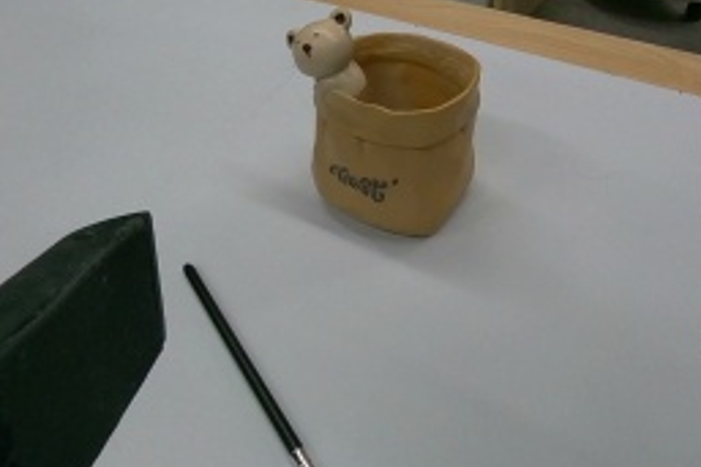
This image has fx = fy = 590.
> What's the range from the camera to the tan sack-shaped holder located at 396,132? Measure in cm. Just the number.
25.6
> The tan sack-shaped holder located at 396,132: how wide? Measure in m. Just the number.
0.072
